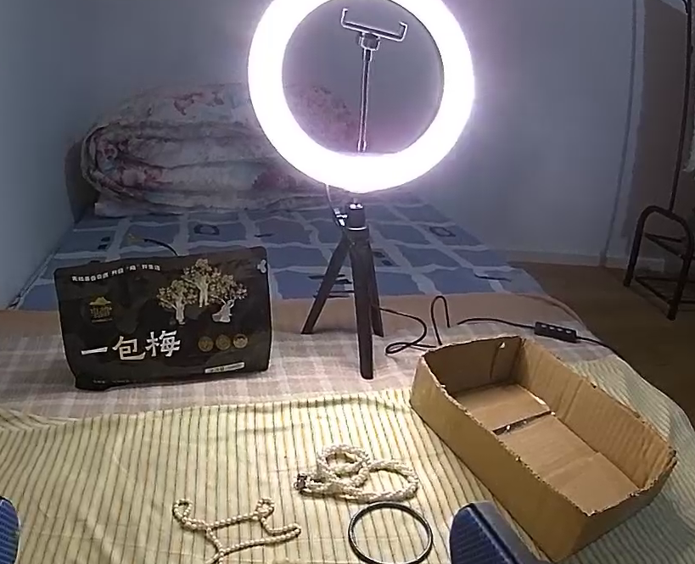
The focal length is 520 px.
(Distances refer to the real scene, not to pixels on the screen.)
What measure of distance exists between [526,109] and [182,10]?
1354 millimetres

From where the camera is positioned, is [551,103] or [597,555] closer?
[597,555]

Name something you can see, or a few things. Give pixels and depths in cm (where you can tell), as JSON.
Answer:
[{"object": "black bangle", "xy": [389, 535]}, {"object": "thin bead necklace", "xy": [231, 535]}, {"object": "tripod", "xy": [359, 254], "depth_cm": 63.1}, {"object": "black printed bag", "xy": [171, 319], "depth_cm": 55.3}, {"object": "yellow striped cloth", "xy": [74, 480], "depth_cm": 39.3}]

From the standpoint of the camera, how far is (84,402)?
1.661 ft

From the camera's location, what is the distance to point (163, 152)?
1.231 meters

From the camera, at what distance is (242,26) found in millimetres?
1560

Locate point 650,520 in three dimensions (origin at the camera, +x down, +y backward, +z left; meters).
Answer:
(0.215, -0.422, -0.319)

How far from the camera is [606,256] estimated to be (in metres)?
2.343

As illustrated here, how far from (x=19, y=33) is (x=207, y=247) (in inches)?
23.84

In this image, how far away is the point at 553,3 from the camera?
1843 millimetres

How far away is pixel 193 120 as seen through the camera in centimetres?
122.9

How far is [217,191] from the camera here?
4.290 ft

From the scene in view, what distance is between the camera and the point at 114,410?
0.503m

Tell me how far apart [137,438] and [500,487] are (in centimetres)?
34.9

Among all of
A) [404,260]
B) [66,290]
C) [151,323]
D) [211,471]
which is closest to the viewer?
[211,471]

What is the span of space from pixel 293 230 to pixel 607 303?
1.389m

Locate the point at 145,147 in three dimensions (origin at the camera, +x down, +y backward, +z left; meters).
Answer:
(-0.347, -1.209, 0.485)
